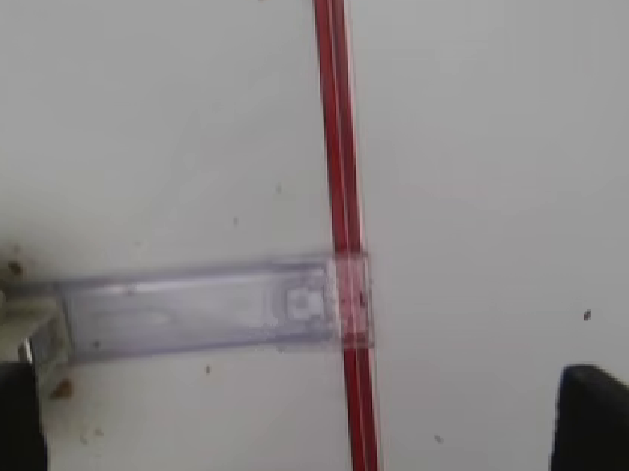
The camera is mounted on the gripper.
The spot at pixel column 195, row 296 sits 27.5 cm from the camera.
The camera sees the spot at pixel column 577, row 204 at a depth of 27.1 cm.
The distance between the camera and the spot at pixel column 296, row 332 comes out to 28.0 cm.
